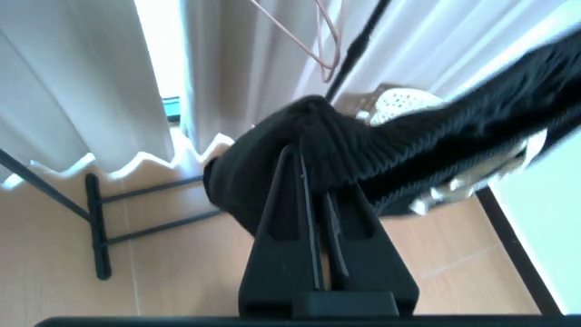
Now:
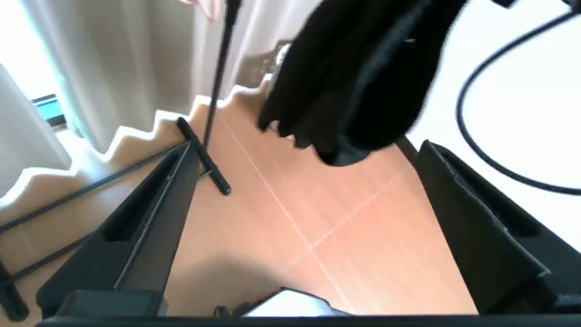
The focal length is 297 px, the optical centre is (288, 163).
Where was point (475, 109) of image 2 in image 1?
out of view
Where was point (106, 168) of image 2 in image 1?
[199, 168]
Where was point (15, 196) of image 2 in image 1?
[127, 173]
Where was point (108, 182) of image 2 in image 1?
[197, 181]
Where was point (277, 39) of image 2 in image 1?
[379, 82]
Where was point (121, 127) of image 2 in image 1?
[219, 135]
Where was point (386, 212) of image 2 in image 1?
[458, 286]
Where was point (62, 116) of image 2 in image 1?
[178, 116]
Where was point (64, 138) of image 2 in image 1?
[174, 134]
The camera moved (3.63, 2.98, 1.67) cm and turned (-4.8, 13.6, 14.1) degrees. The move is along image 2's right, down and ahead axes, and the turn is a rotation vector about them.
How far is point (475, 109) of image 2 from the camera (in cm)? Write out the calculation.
Same point in image 1: out of view, so can't triangulate
Estimated depth ≈ 128.4 cm
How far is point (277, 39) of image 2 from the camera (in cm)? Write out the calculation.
Same point in image 1: (379, 82)
Lens distortion: small
Without the rotation = (379, 82) rotated by (4.8, -13.6, -14.1) degrees = (283, 47)
Disparity in y = 47 − 39 = 8 px, too small to triangulate
Estimated depth ≈ 124.3 cm
